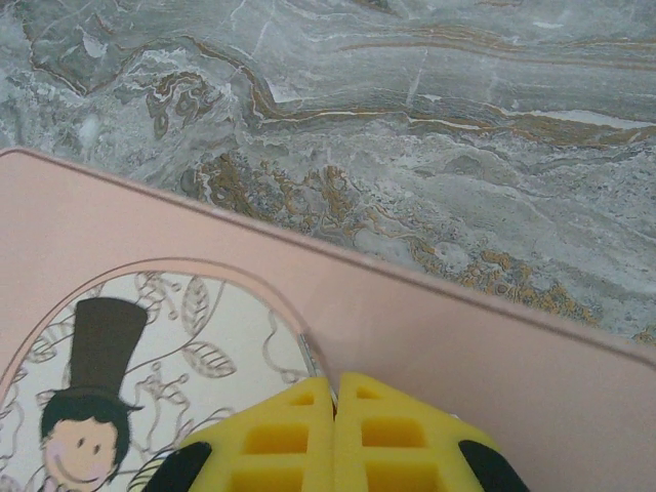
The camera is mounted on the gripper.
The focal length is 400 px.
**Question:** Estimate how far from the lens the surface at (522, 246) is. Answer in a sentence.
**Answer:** I'd estimate 18.4 centimetres.

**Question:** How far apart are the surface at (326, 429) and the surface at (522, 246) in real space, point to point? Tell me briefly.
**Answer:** Roughly 15.0 centimetres.

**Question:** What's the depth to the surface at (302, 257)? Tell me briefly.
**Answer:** 11.8 centimetres, roughly.

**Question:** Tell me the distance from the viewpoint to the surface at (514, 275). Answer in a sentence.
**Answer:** I'd say 18.2 centimetres.

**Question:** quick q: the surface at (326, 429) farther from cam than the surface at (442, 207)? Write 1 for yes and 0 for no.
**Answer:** 0

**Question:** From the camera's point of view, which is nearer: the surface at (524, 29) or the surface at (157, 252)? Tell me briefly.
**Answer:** Going with the surface at (157, 252).

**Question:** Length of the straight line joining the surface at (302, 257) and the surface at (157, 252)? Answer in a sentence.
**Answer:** That's roughly 4.5 centimetres.

